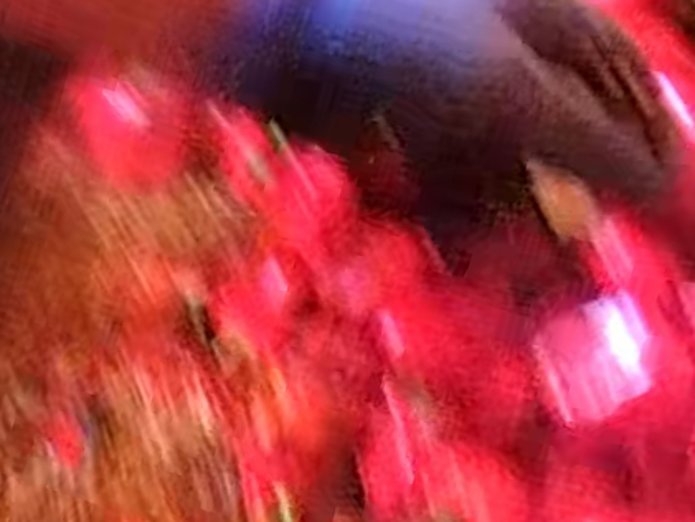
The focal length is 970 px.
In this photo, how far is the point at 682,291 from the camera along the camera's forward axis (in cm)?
79.5

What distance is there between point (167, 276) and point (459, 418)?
0.264 metres

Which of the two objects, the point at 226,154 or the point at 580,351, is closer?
the point at 580,351

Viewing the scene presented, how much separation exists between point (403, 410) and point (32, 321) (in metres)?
0.311

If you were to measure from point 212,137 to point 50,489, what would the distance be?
0.332m

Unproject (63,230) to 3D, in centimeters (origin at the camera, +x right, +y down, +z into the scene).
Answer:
(-25.1, -2.8, 82.8)

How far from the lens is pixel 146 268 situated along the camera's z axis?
825 mm

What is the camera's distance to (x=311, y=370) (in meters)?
0.786

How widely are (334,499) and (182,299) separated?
209mm

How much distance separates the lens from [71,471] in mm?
739

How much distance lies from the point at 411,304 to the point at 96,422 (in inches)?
10.82

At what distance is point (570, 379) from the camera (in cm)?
77.3

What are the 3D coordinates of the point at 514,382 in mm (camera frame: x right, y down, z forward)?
(119, 94, 786)

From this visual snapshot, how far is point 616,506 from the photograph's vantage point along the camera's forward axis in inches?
28.20

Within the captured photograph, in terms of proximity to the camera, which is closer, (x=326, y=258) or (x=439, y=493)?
(x=439, y=493)

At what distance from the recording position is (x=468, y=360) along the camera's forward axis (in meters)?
0.798

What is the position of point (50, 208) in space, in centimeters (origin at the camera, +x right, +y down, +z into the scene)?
(-26.5, -4.7, 83.1)

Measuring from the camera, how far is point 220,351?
79.9 centimetres

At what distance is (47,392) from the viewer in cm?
76.5

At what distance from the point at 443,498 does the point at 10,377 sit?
0.350 metres
